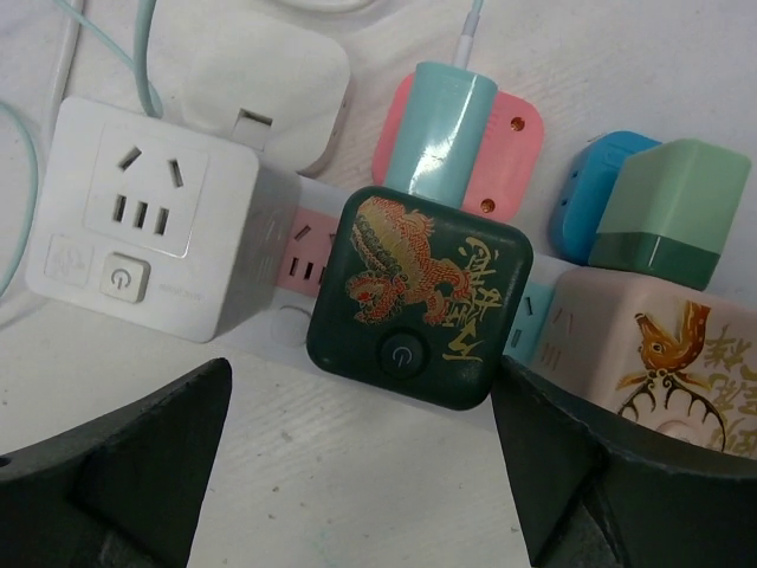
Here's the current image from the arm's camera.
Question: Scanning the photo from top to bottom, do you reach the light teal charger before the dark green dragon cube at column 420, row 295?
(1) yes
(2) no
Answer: 1

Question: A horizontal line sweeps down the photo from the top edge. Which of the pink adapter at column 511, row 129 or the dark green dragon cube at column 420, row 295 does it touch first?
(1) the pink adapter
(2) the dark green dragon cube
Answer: 1

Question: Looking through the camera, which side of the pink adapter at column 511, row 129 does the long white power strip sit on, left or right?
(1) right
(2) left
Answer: 2

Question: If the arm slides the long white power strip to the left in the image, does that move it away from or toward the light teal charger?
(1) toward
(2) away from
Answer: 2

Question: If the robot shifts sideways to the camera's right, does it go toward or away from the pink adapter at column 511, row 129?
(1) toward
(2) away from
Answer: 1

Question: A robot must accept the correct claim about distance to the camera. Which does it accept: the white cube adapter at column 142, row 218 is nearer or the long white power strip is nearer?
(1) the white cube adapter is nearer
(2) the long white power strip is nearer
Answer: 1

